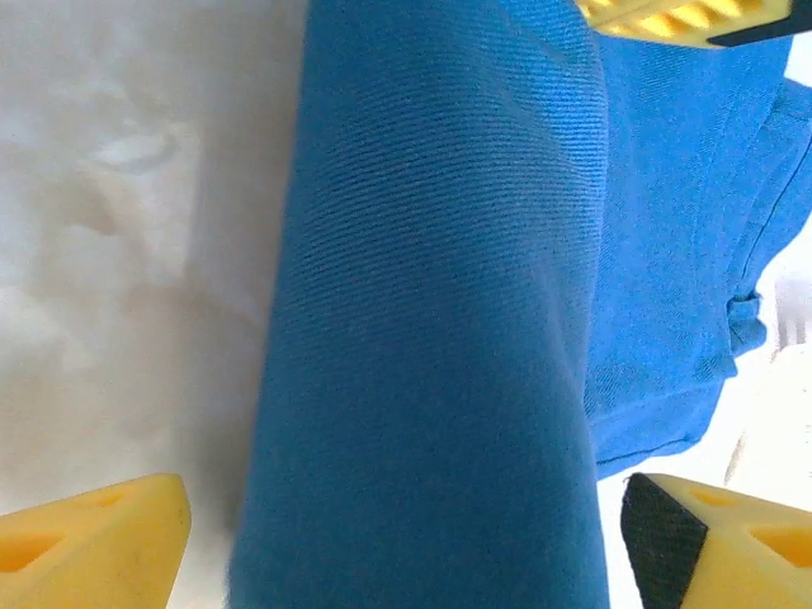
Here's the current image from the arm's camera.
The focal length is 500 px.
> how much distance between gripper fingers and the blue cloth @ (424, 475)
0.5 cm
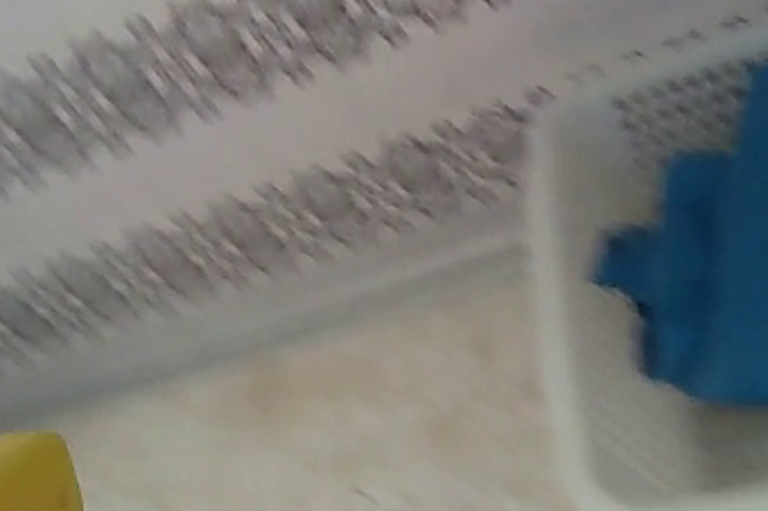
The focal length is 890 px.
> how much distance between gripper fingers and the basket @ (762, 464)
37.2 cm
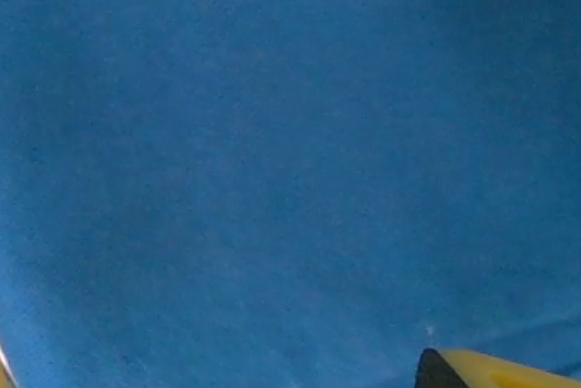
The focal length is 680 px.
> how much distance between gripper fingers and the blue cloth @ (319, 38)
7.3 cm
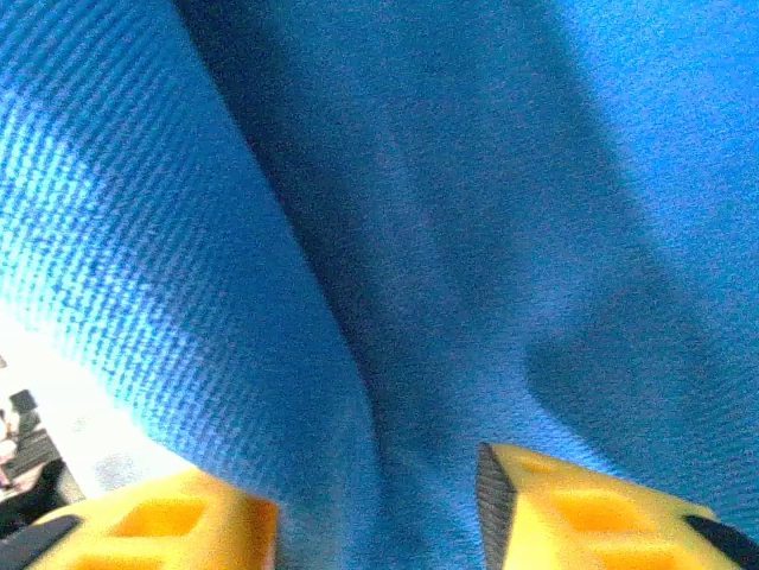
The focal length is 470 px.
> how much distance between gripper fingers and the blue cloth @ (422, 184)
6.0 cm
